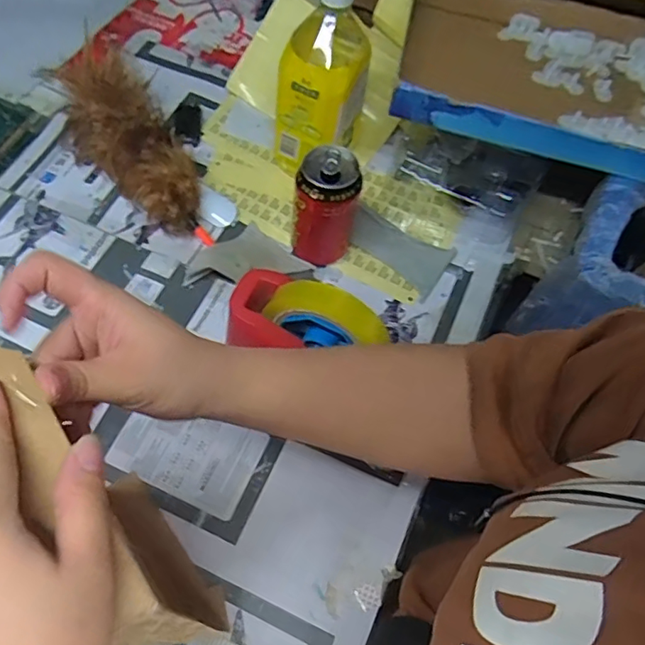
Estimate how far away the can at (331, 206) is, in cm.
55.3
